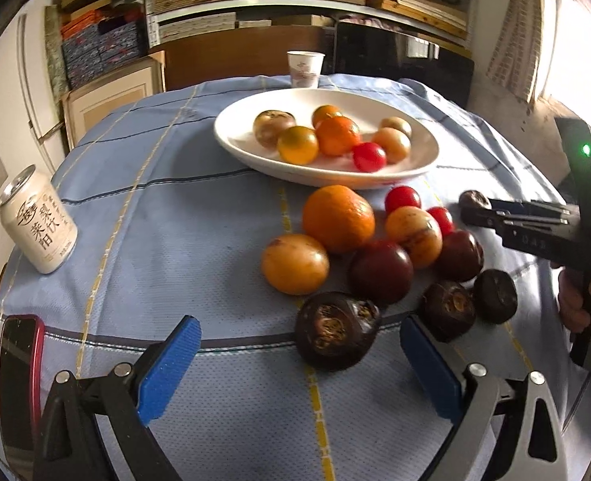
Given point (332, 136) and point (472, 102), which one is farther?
point (472, 102)

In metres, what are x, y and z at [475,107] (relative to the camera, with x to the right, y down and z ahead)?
(1.207, -0.917, 1.156)

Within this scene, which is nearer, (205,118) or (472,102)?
(205,118)

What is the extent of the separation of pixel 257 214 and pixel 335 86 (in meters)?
0.439

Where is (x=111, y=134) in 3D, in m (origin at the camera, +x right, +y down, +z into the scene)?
(-0.334, -0.196, 0.325)

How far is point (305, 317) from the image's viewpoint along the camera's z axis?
12.2 cm

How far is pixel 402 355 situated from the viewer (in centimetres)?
12.3

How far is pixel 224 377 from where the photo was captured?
114 millimetres

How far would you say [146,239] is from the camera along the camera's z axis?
175mm

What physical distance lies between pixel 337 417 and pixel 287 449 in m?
0.031

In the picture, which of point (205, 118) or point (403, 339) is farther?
point (205, 118)

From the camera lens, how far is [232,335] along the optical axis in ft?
0.428

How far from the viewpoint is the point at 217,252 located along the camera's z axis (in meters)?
0.169

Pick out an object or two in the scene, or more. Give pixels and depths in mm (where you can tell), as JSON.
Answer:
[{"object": "white oval bowl", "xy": [243, 145]}, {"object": "dark water chestnut", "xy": [337, 329]}, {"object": "drink can", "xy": [39, 221]}, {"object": "red-cased phone", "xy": [18, 370]}, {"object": "paper cup", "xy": [306, 67], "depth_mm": 395}]

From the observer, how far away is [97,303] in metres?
0.135

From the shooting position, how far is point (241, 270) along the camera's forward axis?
0.160 metres

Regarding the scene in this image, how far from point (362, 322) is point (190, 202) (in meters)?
0.171

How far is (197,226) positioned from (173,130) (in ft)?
0.734
